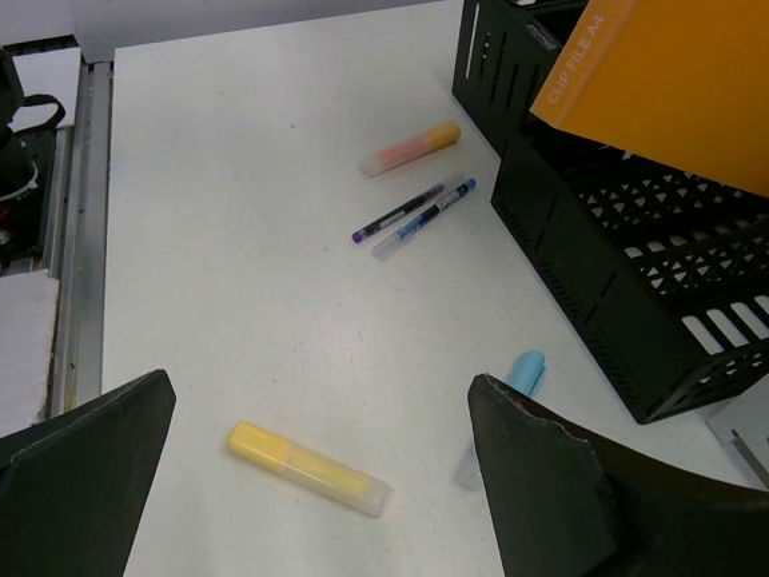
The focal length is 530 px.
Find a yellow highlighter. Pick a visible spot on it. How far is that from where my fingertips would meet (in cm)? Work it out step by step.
Where the fingertips would meet: at (319, 386), depth ~ 14.9 cm
Yellow highlighter: at (309, 468), depth ~ 35.4 cm
Ahead = object depth - fingertip depth = 35.4 - 14.9 = 20.5 cm
Right of the fingertips ~ -1.6 cm
Down from the fingertips ~ 7.8 cm
Distance = sqrt(ahead**2 + right**2 + down**2) = sqrt(20.5**2 + (-1.6)**2 + 7.8**2) = 22.0 cm
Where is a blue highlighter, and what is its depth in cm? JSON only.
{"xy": [522, 374], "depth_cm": 38.8}
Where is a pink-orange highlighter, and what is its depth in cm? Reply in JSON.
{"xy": [411, 148], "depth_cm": 55.0}
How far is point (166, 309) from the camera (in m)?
0.454
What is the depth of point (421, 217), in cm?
49.9
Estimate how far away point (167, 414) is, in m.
0.150
